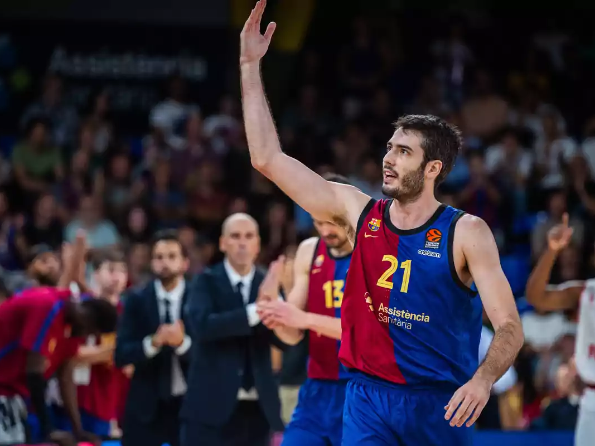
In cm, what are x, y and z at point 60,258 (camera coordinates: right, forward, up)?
(-258, 2189, -39)

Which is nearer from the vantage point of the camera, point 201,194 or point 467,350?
point 467,350

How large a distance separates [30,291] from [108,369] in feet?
9.89

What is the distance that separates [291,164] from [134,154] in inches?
774

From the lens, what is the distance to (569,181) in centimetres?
2701

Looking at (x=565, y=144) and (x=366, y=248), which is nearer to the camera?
(x=366, y=248)

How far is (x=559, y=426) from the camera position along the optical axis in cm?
2025

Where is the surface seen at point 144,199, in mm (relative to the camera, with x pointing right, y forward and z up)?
(-1948, 25576, 301)

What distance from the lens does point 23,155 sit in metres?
26.6

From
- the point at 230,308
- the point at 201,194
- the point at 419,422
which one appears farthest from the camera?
the point at 201,194

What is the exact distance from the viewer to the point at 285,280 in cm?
1889

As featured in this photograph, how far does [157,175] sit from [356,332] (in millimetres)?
16801

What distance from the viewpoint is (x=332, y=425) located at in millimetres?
12702

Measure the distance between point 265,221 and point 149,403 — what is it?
10671 millimetres

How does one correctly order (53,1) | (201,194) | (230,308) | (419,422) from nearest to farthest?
(419,422), (230,308), (201,194), (53,1)

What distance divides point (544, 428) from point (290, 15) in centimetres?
1499

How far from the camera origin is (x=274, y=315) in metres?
11.5

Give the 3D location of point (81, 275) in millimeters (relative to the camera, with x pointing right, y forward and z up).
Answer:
(-1937, 18029, -472)

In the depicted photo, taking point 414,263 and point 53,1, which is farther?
point 53,1

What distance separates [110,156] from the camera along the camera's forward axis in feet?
87.6

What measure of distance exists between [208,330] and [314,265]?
1.01 m

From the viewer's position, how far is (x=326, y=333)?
12038mm

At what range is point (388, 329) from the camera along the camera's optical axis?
9716 millimetres
